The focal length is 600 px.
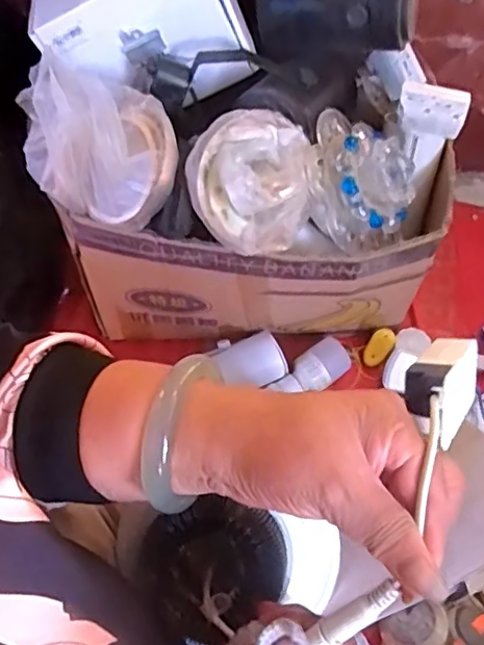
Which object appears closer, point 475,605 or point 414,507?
point 414,507

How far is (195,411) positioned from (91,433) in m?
0.049

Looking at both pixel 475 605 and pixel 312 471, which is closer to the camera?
pixel 312 471

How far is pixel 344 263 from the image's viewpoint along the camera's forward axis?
26.38 inches

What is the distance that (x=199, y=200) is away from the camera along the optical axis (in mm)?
613

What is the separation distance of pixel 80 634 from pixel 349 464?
0.118 metres

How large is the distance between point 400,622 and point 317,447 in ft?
1.869

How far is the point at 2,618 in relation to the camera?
0.664 feet

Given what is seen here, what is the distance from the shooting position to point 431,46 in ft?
2.682

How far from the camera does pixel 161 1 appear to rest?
2.083 ft

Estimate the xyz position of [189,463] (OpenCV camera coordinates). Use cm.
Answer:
(-2.3, 6.1, 25.9)

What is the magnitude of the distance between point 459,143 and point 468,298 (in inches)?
9.59

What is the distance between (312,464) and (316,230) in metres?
0.480

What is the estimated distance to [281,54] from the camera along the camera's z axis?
70.0 cm

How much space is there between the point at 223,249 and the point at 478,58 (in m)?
0.473

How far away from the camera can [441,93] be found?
635mm

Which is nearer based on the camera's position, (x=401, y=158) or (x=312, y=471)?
(x=312, y=471)

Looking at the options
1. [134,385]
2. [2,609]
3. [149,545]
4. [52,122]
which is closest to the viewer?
[2,609]

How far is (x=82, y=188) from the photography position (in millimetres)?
634

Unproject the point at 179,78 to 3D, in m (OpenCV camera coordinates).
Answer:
(-0.062, -0.244, 0.637)

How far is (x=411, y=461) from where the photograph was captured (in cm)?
23.7

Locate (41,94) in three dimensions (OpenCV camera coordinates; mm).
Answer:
(-179, -203, 570)

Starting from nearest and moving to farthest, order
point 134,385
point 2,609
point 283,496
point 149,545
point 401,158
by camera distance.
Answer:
point 2,609 < point 283,496 < point 134,385 < point 149,545 < point 401,158
